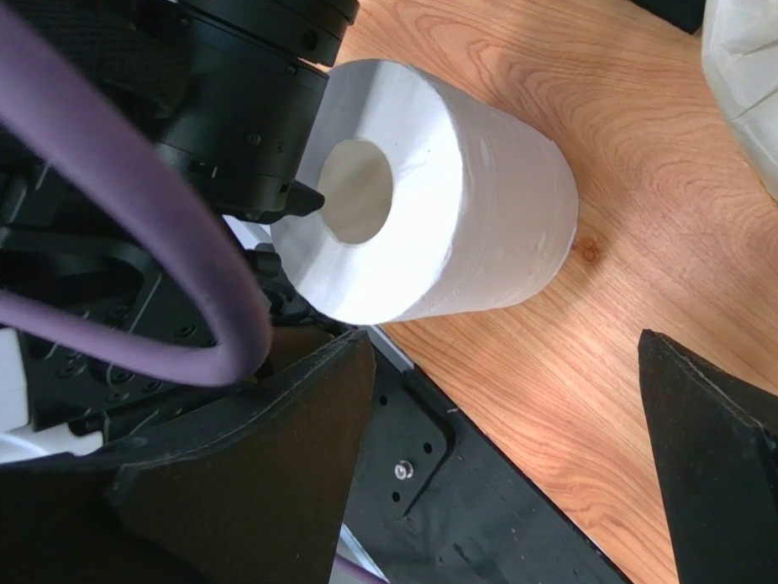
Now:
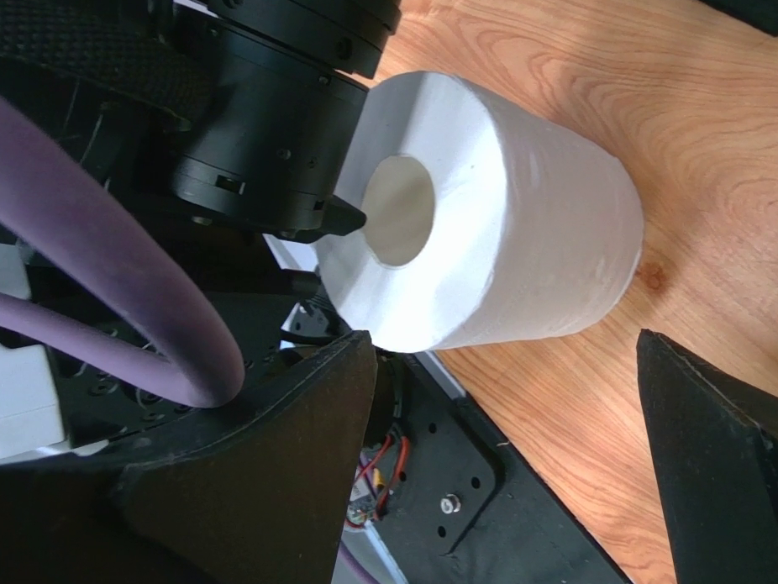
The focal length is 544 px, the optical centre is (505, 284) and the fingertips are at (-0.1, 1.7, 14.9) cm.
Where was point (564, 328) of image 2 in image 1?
[508, 299]
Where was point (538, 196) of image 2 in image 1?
[489, 178]
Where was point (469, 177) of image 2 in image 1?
[425, 161]
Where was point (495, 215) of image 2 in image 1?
[452, 196]
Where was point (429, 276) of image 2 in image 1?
[388, 253]
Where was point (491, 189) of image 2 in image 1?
[447, 172]
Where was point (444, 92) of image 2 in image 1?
[399, 80]
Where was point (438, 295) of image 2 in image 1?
[397, 271]
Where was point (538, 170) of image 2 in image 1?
[488, 154]
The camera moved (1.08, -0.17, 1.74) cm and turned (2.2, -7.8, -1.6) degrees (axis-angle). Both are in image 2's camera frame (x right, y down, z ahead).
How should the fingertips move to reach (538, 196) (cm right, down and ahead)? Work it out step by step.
Same point in image 1: (489, 178)
Lens distortion: small
Without the rotation = (489, 178) rotated by (-2.2, 7.8, 1.6) degrees = (566, 200)
Disparity in x = 566 - 538 = 28 px
Pixels from centre = 566 - 505 = 61 px
Depth = (focal length × move right - pixels from centre × move ahead) / disparity = (544 × 1.08 - 61 × 1.74) / 28 = (587.52 - 106.14) / 28 = 481.38 / 28 = 17.2 cm
Right of the camera = (x - centre x) × depth / focal length = (538 - 505) × 17.2 / 544 = 1.0 cm
Down from the camera = (y - centre y) × depth / focal length = (196 - 284) × 17.2 / 544 = -2.8 cm
Offset = (right, down, depth) - fingertips = (1.0, -2.8, 17.2) - (-0.1, 1.7, 14.9) = (1.1, -4.5, 2.3) cm
If I closed now, would that point be between the fingertips? no
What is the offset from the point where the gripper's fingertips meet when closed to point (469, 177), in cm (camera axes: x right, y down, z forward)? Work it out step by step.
Same point in image 1: (425, 161)
Lens distortion: small
Without the rotation = (425, 161) rotated by (-2.2, 7.8, 1.6) degrees = (503, 183)
Disparity in x = 503 - 469 = 34 px
Pixels from centre = 503 - 505 = -2 px
Depth = (focal length × move right - pixels from centre × move ahead) / disparity = (544 × 1.08 - (-2) × 1.74) / 34 = (587.52 - (-3.48)) / 34 = 591 / 34 = 17.4 cm
Right of the camera = (x - centre x) × depth / focal length = (469 - 505) × 17.4 / 544 = -1.2 cm
Down from the camera = (y - centre y) × depth / focal length = (177 - 284) × 17.4 / 544 = -3.4 cm
Offset = (right, down, depth) - fingertips = (-1.2, -3.4, 17.4) - (-0.1, 1.7, 14.9) = (-1.1, -5.1, 2.5) cm
If I closed now, would that point be between the fingertips? no
